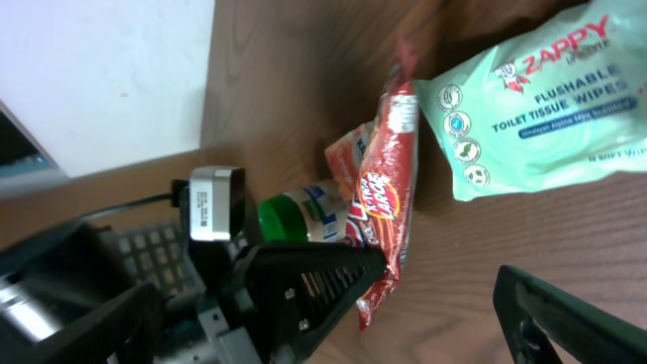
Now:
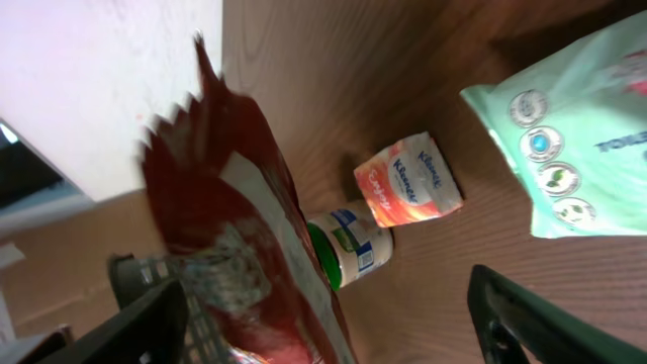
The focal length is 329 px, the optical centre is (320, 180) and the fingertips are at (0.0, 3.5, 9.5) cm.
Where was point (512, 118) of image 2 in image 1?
[438, 105]
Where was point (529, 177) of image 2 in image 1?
[449, 149]
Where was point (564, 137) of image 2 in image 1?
[471, 119]
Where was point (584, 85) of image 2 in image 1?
[484, 82]
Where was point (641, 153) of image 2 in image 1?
[517, 132]
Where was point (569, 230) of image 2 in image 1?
[475, 190]
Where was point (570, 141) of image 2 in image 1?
[475, 122]
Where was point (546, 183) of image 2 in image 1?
[459, 154]
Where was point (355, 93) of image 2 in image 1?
[328, 87]
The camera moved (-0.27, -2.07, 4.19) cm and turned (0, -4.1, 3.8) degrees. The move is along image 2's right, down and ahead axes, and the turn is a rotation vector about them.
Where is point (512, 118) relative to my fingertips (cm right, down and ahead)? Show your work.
Match in image 1: (438, 105)
Lens distortion: small
With the camera's turn undone = (438, 105) rotated by (0, 4.1, -3.8) degrees = (460, 94)
Parallax in x = 460 - 512 = -52 px
Pixels from centre = 460 - 320 = 140 px
Depth = (focal length × move right - pixels from centre × move ahead) / parallax = (329 × (-0.27) - 140 × 4.19) / (-52) = (-88.83 - 586.6) / (-52) = -675.43 / (-52) = 13.0 cm
Right of the camera = (x - centre x) × depth / focal length = (512 - 320) × 13.0 / 329 = 7.6 cm
Down from the camera = (y - centre y) × depth / focal length = (118 - 180) × 13.0 / 329 = -2.4 cm
From the fingertips = (right, down, depth) - fingertips = (7.6, -2.4, 13.0) - (0.0, 3.5, 9.5) = (7.6, -5.9, 3.5) cm
Would closing now pinch that exact spot? no
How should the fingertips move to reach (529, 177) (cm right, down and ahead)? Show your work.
Match in image 1: (449, 149)
Lens distortion: small
With the camera's turn undone = (449, 149) rotated by (0, 4.1, -3.8) degrees = (475, 138)
Parallax in x = 475 - 529 = -54 px
Pixels from centre = 475 - 320 = 155 px
Depth = (focal length × move right - pixels from centre × move ahead) / parallax = (329 × (-0.27) - 155 × 4.19) / (-54) = (-88.83 - 649.45) / (-54) = -738.28 / (-54) = 13.7 cm
Right of the camera = (x - centre x) × depth / focal length = (529 - 320) × 13.7 / 329 = 8.7 cm
Down from the camera = (y - centre y) × depth / focal length = (177 - 180) × 13.7 / 329 = -0.1 cm
From the fingertips = (right, down, depth) - fingertips = (8.7, -0.1, 13.7) - (0.0, 3.5, 9.5) = (8.7, -3.6, 4.2) cm
Would closing now pinch that exact spot? no
